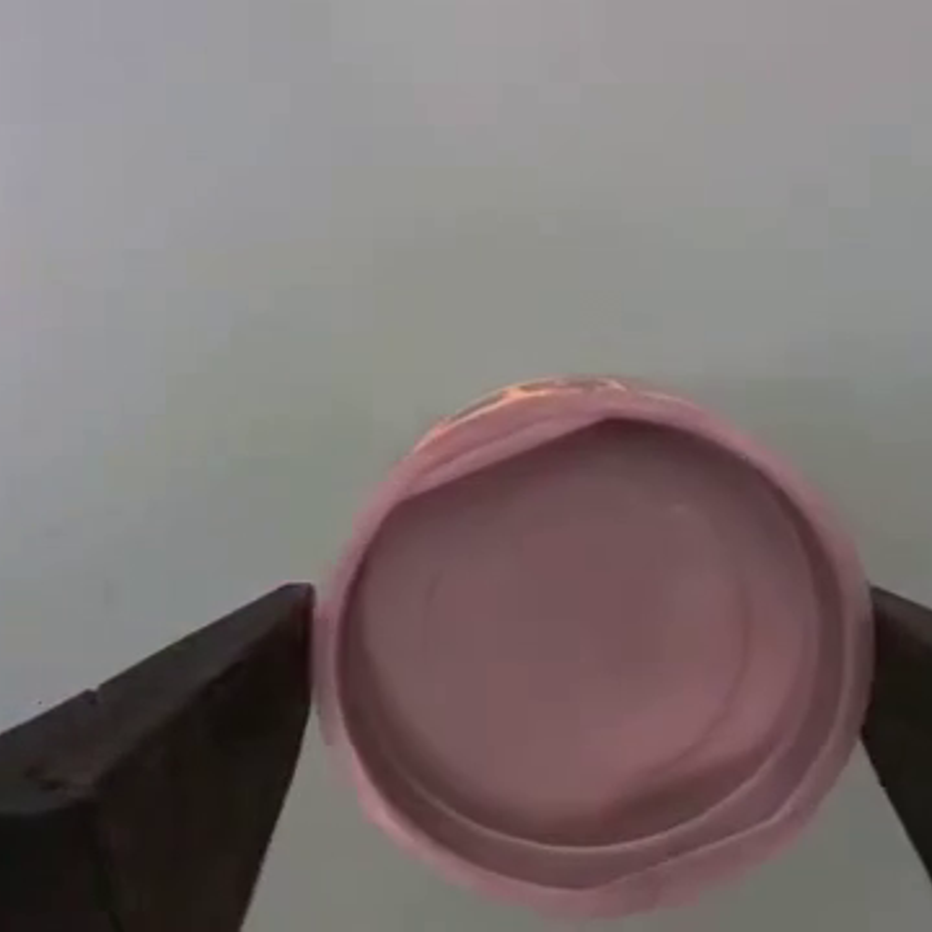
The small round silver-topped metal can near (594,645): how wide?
6.8 centimetres
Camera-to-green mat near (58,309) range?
11.9 centimetres
